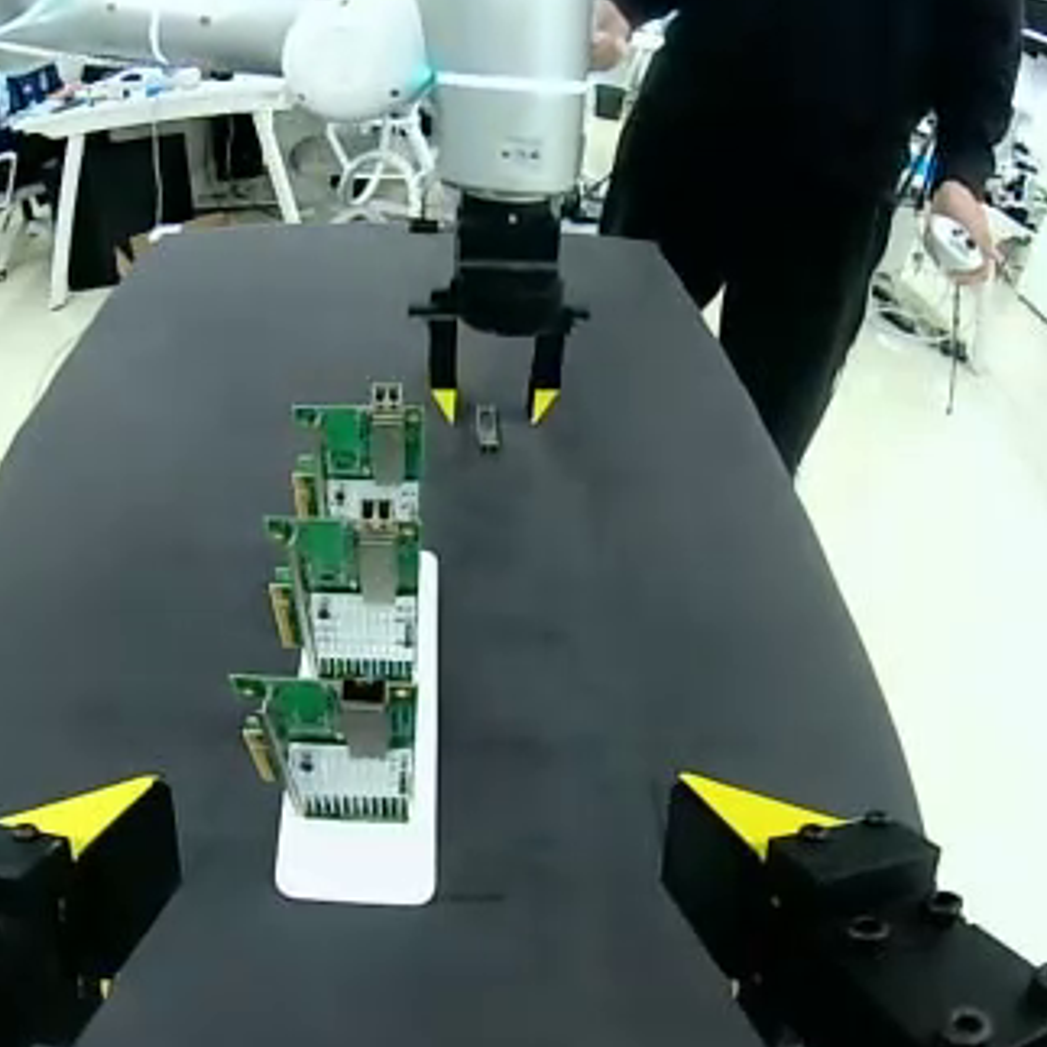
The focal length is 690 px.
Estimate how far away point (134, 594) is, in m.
0.43
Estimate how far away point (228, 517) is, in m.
0.47
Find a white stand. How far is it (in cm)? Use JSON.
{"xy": [335, 860], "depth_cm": 31.6}
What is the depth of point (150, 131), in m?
2.09
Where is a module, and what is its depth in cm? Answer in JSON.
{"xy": [335, 740], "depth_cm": 24.7}
